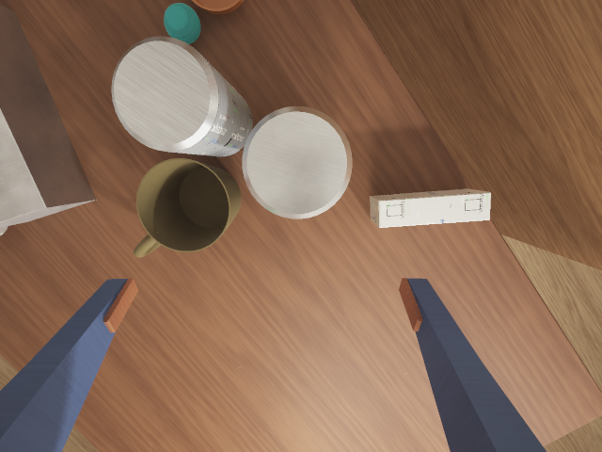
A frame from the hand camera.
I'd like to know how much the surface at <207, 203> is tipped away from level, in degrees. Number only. 0
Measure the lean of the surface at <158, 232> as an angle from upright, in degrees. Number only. 5
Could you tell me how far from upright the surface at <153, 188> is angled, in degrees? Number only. 5
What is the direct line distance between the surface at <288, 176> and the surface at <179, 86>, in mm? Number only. 84
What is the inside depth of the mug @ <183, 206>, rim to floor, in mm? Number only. 66
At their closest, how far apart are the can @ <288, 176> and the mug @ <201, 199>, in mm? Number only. 24
